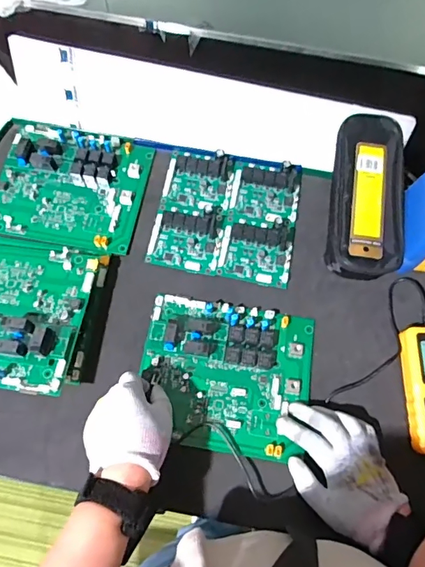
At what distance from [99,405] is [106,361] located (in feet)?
0.319

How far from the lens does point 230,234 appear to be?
1.914 ft

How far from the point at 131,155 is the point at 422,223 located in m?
0.399

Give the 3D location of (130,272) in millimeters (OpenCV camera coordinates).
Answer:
(-107, -14, 565)

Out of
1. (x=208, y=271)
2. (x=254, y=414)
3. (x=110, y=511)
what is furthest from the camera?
(x=208, y=271)

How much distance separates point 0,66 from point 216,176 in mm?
628

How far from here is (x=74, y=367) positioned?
51.5cm

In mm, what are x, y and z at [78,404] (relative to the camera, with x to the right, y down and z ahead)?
(-156, 141, 506)

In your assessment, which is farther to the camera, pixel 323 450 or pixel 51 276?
pixel 51 276

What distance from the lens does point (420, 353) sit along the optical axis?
50.9 cm

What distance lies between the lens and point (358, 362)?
520 mm

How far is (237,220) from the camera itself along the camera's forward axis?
0.591m

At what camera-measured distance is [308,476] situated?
1.504ft

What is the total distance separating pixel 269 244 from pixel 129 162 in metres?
0.233

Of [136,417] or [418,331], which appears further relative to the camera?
[418,331]

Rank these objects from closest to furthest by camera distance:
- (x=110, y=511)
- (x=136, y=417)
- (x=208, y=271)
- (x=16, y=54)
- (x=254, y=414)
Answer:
(x=110, y=511), (x=136, y=417), (x=254, y=414), (x=208, y=271), (x=16, y=54)

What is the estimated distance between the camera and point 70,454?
0.489 meters

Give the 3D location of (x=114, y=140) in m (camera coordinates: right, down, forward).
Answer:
(-0.141, -0.207, 0.628)

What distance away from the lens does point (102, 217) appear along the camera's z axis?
0.588 metres

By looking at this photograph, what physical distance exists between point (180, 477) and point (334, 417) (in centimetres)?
18.8

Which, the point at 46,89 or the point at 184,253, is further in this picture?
the point at 46,89

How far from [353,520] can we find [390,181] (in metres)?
0.405

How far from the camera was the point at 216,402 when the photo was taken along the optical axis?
0.505 metres
